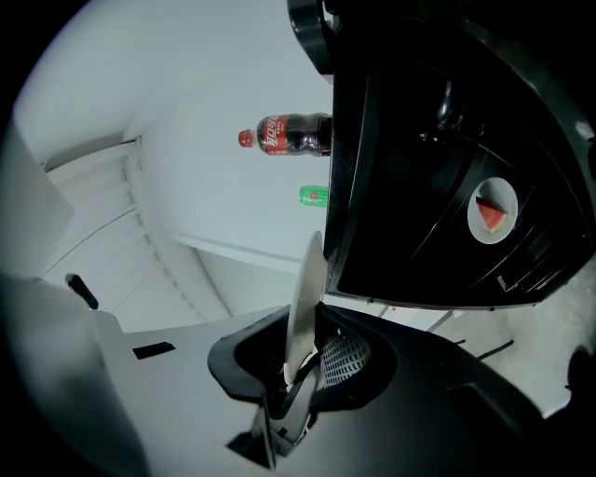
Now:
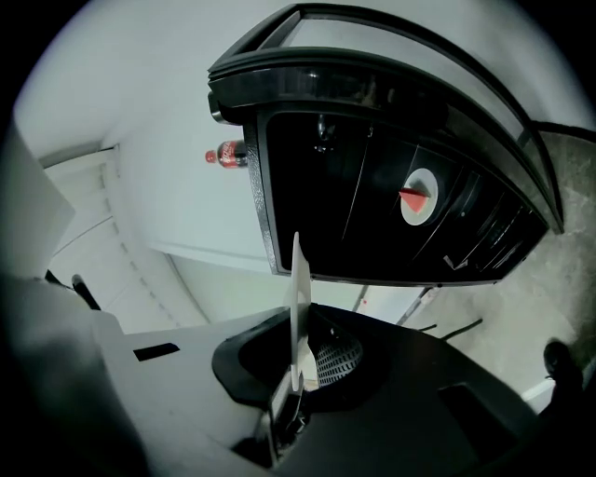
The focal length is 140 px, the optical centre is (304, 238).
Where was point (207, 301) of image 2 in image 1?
[229, 294]
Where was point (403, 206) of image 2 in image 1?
[473, 217]
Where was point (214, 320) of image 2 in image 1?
[236, 313]
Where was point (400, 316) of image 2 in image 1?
[429, 327]
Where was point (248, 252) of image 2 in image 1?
[278, 253]
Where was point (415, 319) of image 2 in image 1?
[444, 331]
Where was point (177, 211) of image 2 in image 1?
[202, 205]
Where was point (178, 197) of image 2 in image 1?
[203, 190]
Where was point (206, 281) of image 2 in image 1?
[230, 276]
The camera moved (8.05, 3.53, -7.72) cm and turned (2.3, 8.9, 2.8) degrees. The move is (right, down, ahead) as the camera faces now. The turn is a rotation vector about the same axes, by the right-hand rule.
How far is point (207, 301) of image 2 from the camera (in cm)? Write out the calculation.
Same point in image 1: (229, 294)
Lens distortion: too large to triangulate
Depth by eye ≈ 150.7 cm
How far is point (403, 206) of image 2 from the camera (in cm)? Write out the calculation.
Same point in image 1: (473, 217)
Lens distortion: too large to triangulate
Depth by eye ≈ 35.6 cm
